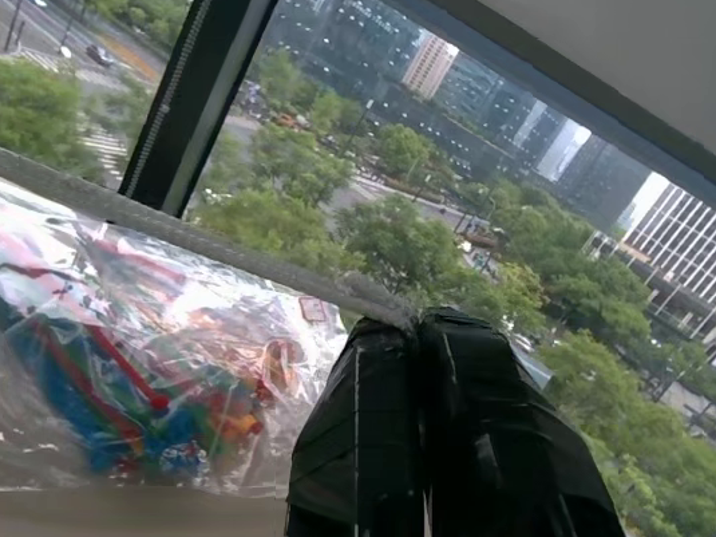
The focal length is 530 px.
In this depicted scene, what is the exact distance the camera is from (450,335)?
0.078 m

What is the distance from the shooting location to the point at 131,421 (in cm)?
29.9

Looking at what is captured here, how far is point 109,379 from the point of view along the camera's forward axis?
29.8 cm

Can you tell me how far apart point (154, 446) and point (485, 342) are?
0.927 ft

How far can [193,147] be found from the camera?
83.4cm

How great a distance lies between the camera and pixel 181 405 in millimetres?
319

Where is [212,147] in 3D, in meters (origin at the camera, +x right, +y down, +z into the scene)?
(-0.234, -0.193, 0.845)

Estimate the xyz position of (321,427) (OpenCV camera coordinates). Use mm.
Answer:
(-5, 20, 67)

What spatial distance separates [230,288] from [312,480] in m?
0.394

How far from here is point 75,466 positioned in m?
0.281

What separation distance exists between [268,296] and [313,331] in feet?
0.169

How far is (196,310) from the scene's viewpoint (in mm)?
385

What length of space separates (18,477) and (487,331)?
0.920 feet

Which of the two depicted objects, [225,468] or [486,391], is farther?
[225,468]

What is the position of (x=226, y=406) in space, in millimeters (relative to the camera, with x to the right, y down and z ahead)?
(-85, 89, 339)

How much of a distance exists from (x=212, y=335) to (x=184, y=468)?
9.2 cm

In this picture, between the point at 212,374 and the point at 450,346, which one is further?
the point at 212,374

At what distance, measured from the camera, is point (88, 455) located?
0.945 feet

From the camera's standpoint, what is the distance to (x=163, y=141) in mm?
828

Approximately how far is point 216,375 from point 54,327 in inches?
3.96
